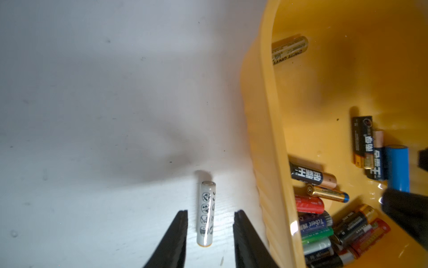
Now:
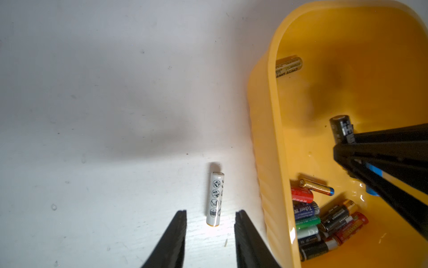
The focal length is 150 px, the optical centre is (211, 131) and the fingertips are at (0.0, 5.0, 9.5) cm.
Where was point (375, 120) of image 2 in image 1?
[398, 109]
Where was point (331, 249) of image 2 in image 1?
[347, 264]
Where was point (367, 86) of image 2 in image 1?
[390, 68]
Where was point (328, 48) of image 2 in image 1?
[339, 22]
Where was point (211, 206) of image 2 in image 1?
[201, 223]
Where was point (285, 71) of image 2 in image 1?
[287, 54]
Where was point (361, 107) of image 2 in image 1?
[381, 94]
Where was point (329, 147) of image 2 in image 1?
[341, 144]
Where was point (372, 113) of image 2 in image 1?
[394, 101]
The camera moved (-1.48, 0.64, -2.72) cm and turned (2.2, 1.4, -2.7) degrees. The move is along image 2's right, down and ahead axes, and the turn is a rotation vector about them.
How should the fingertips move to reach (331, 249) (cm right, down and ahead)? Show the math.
In image 1: (347, 264)
Lens distortion: small
Corrected for the turn = (347, 264) rotated by (-2.2, -1.4, 2.7) degrees = (339, 278)
Disparity in y = 278 − 249 = 29 px
Pixels from centre = 278 − 131 = 147 px
Depth = (focal length × move down − pixels from centre × move ahead) / disparity = (150 × 0.64 − 147 × (-2.72)) / 29 = (96 − (-399.84)) / 29 = 495.84 / 29 = 17.1 cm
Right of the camera ≈ 13.7 cm
Down from the camera ≈ 12.6 cm
From the fingertips = (right, down, depth) − fingertips = (13.7, 12.6, 17.1) − (0.0, 5.0, 9.5) = (13.7, 7.6, 7.6) cm
Between the fingers? no
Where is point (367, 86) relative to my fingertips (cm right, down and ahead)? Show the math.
In image 1: (390, 68)
Lens distortion: small
Corrected for the turn = (390, 68) rotated by (-2.2, -1.4, 2.7) degrees = (381, 84)
Disparity in x = 381 − 367 = 14 px
Pixels from centre = 381 − 211 = 170 px
Depth = (focal length × move right − pixels from centre × move ahead) / disparity = (150 × (-1.48) − 170 × (-2.72)) / 14 = (-222 − (-462.4)) / 14 = 240.4 / 14 = 17.2 cm
Right of the camera ≈ 17.9 cm
Down from the camera ≈ -4.8 cm
From the fingertips = (right, down, depth) − fingertips = (17.9, -4.8, 17.2) − (0.0, 5.0, 9.5) = (17.9, -9.8, 7.7) cm
Between the fingers? no
